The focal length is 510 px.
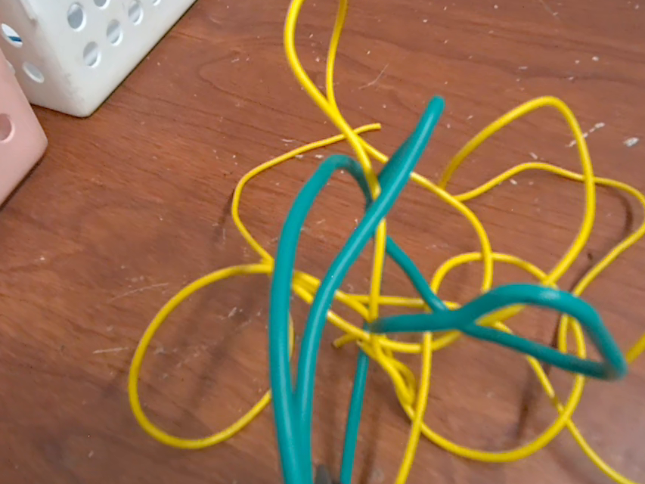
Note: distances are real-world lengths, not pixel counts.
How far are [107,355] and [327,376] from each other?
0.064 m

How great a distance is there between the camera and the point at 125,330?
15.3 cm

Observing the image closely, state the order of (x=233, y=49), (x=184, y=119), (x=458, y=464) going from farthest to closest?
1. (x=233, y=49)
2. (x=184, y=119)
3. (x=458, y=464)

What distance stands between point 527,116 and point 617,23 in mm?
75

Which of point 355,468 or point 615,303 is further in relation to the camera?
point 615,303

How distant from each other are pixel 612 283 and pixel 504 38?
0.382ft

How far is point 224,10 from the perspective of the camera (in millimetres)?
242

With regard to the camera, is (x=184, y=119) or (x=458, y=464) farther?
(x=184, y=119)

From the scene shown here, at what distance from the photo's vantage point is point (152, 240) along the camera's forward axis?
17.0 centimetres

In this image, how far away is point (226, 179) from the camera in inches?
7.21

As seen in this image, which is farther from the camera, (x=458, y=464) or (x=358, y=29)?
(x=358, y=29)

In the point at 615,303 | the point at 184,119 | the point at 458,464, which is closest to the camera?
the point at 458,464

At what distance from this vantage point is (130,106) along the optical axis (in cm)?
20.7

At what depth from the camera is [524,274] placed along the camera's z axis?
0.514ft

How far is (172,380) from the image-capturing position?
0.471 ft

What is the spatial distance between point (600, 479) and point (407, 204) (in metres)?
0.089

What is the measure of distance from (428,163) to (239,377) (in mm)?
95

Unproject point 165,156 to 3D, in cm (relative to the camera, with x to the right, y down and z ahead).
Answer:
(-6.0, -3.0, 19.1)

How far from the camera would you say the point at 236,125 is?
19.8 cm

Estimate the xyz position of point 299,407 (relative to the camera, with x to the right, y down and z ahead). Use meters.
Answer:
(-0.004, 0.023, 0.078)

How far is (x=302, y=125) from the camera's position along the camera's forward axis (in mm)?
196

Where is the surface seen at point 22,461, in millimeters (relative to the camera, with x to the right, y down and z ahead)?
(-78, 53, 134)
